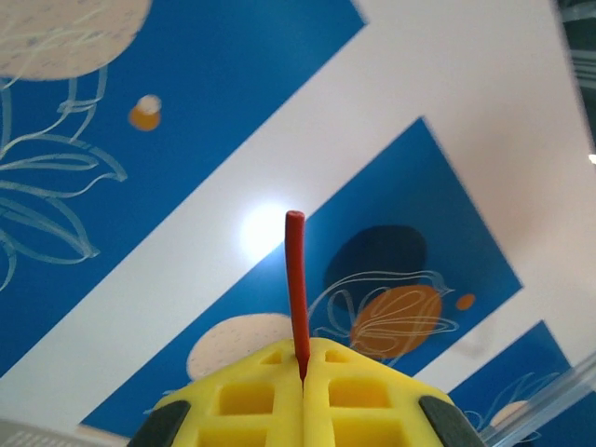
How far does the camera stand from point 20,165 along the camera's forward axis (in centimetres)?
33.4

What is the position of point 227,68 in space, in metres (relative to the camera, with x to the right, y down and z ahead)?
(-0.067, -0.146, 0.344)

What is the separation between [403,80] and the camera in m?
0.400

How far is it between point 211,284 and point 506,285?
19.59 inches

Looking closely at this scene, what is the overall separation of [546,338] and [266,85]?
76.5 cm

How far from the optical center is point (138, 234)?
39.8 centimetres

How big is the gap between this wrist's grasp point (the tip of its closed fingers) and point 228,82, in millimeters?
315

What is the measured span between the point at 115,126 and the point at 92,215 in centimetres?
9.8

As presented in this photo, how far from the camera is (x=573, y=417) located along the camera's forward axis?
819mm

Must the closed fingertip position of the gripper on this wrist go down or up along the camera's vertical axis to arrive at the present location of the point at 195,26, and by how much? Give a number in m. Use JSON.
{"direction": "up", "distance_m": 0.208}

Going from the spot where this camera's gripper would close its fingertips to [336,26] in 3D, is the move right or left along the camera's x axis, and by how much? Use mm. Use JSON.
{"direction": "right", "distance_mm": 35}

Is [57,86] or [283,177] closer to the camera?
[57,86]

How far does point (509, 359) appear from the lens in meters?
0.749

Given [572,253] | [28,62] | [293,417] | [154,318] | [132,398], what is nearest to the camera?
[293,417]

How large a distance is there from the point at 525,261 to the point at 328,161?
0.418 metres

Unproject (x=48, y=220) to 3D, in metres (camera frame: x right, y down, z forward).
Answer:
(-0.251, -0.003, 0.364)

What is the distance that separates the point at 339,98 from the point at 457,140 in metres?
0.173

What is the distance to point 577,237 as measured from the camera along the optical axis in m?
0.621

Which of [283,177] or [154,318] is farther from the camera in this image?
[154,318]

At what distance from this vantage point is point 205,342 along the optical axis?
499 mm

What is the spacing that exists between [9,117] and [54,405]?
0.378 meters

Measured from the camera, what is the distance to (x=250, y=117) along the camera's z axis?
0.372 metres

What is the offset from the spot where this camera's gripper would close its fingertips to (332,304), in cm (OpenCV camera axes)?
(4.8, 8.3, 43.8)

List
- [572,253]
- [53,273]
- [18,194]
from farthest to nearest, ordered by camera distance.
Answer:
1. [572,253]
2. [53,273]
3. [18,194]

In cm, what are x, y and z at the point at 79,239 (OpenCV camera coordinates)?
(-23.0, 1.8, 38.2)

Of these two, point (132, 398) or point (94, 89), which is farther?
point (132, 398)

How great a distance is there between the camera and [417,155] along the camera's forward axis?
45.1 centimetres
